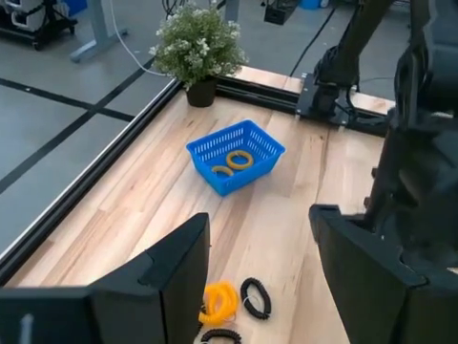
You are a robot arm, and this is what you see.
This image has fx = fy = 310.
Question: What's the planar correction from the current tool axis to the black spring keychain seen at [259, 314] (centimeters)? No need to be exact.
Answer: In gripper coordinates, pointing the fingers straight at the black spring keychain seen at [259, 314] calls for a shift of 2 centimeters to the right and 27 centimeters down.

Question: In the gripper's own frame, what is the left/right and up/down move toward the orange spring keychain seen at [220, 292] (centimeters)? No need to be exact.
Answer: The gripper should go 3 centimeters to the left and 25 centimeters down.

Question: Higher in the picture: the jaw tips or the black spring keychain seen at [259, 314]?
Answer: The jaw tips are higher in the picture.

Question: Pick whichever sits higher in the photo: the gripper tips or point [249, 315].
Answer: The gripper tips are higher in the photo.

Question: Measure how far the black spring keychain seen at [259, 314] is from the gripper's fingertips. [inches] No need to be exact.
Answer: Distance is 14 inches.

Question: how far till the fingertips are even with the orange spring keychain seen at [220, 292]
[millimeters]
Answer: 252 millimeters or so.

